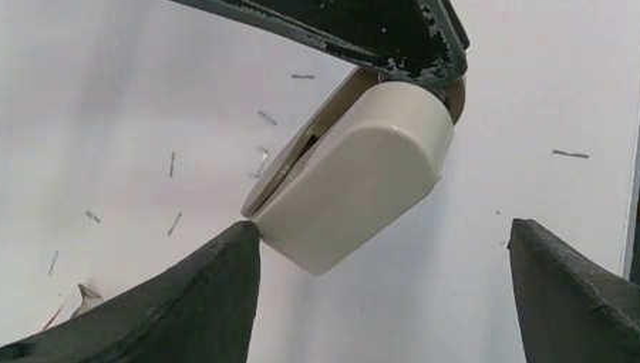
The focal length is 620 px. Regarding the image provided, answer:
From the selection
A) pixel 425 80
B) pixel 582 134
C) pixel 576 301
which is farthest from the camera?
pixel 582 134

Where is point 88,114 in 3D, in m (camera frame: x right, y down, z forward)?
(-0.127, -0.038, 0.357)

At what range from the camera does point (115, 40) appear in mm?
359

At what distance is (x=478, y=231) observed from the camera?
0.703ft

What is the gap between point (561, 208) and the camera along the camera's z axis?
0.655 feet

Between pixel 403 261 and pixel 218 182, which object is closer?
pixel 403 261

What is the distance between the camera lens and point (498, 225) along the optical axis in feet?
0.691

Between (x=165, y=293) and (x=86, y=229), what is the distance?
0.253 meters

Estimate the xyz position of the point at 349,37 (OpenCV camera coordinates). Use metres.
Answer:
(0.007, -0.032, 0.137)

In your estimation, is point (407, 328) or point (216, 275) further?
point (407, 328)

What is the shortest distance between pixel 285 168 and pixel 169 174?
0.561 feet

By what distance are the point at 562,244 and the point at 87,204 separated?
277 mm

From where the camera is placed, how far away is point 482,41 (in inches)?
9.07

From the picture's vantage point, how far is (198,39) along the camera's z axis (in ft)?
1.054

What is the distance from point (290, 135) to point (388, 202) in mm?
148

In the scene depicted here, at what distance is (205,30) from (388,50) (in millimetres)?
202

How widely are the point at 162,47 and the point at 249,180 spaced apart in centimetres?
10.3

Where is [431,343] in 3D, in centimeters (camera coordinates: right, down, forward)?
(4.0, 5.7, 21.5)

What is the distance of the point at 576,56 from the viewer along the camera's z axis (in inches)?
8.19

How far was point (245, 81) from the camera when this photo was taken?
29.5cm

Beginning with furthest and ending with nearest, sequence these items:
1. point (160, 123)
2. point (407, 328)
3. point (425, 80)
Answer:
point (160, 123) → point (407, 328) → point (425, 80)

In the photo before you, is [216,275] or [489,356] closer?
[216,275]

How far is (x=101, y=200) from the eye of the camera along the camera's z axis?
1.092ft
